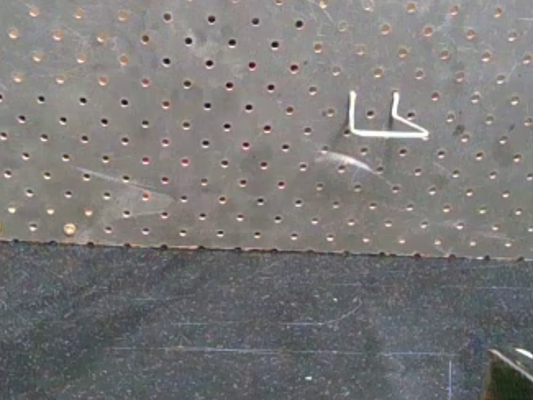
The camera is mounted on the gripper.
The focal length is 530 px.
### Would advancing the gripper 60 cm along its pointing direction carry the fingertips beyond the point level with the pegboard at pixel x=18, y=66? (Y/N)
Y

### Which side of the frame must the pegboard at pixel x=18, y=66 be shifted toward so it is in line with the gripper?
right

